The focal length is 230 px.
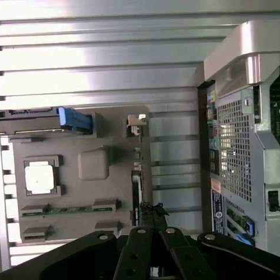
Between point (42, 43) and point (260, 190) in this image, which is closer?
point (260, 190)

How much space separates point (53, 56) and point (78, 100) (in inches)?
3.24

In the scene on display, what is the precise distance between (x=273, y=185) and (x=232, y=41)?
146mm

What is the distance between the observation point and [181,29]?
1.227 feet

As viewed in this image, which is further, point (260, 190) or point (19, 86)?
point (19, 86)

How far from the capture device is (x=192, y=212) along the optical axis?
1.249 ft

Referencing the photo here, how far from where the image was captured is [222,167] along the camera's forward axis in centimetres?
31.7

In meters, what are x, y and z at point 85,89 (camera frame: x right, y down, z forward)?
(-0.089, -0.082, 0.373)

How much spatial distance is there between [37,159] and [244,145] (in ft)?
0.964

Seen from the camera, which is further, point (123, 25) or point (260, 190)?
point (123, 25)

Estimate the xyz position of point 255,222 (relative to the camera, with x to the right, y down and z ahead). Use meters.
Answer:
(0.118, 0.084, 0.231)

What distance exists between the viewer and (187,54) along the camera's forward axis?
14.76 inches

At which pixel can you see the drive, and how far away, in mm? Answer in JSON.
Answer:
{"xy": [31, 120], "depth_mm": 218}

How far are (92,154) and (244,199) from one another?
6.82 inches

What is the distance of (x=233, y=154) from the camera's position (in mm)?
277

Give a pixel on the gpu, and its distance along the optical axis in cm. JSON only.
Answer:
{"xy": [136, 187], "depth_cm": 29.6}

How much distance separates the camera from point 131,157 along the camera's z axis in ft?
1.216

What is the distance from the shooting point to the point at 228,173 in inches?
11.61

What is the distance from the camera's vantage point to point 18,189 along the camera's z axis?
36.5cm
